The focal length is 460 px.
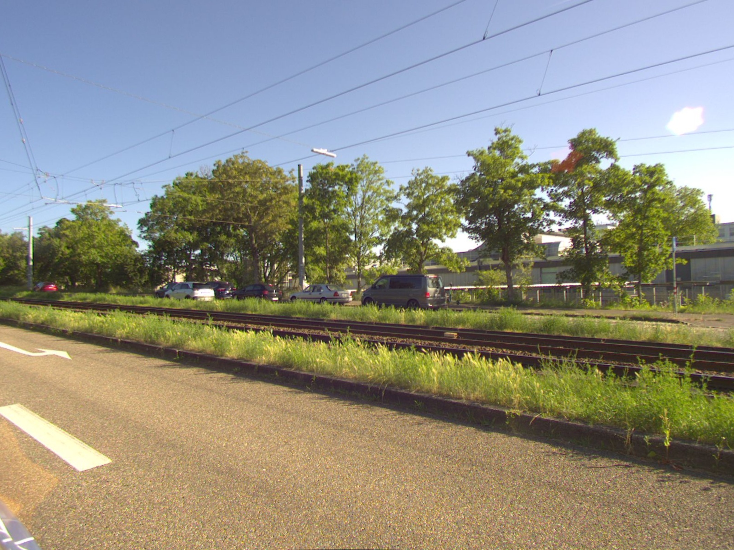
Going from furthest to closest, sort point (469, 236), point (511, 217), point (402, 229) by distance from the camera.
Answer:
point (402, 229) > point (469, 236) > point (511, 217)

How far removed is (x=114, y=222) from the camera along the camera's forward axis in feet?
214

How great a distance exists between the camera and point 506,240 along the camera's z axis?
26.5 metres

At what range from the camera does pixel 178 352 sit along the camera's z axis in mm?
8524

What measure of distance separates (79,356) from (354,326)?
7947 mm

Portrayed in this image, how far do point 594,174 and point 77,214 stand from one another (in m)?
64.1

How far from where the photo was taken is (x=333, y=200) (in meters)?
38.3

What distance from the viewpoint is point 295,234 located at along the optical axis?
42676mm

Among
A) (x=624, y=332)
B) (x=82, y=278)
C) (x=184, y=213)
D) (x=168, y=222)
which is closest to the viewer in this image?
(x=624, y=332)

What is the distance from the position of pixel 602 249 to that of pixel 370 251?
1906cm

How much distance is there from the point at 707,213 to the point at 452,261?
66.5 meters

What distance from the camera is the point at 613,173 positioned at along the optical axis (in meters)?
27.1

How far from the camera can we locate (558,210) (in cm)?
2523

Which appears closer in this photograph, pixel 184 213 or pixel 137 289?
pixel 184 213

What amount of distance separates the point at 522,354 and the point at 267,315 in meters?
12.4

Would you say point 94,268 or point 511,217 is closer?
point 511,217

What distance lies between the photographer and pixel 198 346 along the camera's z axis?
849cm

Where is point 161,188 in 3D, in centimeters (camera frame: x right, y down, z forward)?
(-2049, -844, 4486)

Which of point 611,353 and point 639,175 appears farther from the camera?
point 639,175

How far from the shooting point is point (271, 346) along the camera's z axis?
8.47 metres

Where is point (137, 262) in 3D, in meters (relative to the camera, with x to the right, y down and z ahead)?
(-31.79, -1.65, 62.30)

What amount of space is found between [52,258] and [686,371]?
83.2m

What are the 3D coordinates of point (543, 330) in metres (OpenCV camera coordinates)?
(4.86, 1.48, 12.77)
